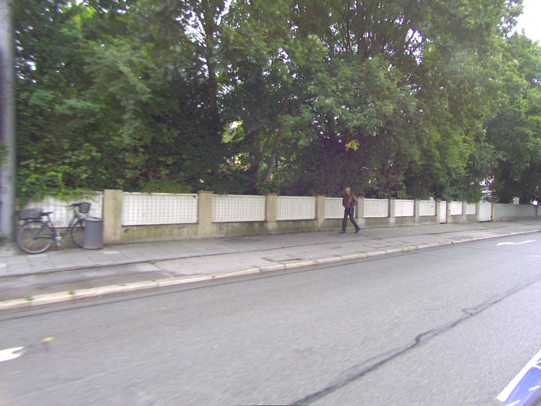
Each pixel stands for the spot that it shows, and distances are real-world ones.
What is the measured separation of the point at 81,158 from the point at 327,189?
10.5m

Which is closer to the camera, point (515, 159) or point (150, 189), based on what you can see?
point (150, 189)

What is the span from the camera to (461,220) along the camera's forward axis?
2350 cm

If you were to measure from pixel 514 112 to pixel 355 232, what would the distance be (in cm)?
1629

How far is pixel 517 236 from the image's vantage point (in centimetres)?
1701

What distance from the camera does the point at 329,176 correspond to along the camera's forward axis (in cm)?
1583

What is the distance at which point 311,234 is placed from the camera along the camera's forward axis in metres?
12.9

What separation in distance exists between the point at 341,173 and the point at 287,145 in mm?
2870

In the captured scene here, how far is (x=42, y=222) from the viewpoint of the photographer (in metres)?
7.73

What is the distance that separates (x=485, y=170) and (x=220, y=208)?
67.1 feet

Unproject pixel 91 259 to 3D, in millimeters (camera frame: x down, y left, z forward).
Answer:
(1165, 3821, 7228)

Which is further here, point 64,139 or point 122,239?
point 122,239

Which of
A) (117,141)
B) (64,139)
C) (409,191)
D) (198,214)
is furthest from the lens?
(409,191)

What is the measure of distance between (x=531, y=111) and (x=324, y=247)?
2225cm

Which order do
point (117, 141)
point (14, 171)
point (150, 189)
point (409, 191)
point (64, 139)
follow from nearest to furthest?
point (14, 171) → point (64, 139) → point (117, 141) → point (150, 189) → point (409, 191)

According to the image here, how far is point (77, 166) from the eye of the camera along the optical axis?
862cm

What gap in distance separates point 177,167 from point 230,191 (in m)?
2.20

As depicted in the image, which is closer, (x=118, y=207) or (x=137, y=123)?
(x=137, y=123)

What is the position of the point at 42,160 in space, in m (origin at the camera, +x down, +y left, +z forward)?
(-1.00, 5.62, 8.30)

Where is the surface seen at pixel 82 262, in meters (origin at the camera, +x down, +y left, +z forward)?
(1.19, 3.89, 7.00)

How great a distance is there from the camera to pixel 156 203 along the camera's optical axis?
1005 cm

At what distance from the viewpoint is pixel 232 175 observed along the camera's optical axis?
11.6m

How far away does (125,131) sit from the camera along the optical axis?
7.97m
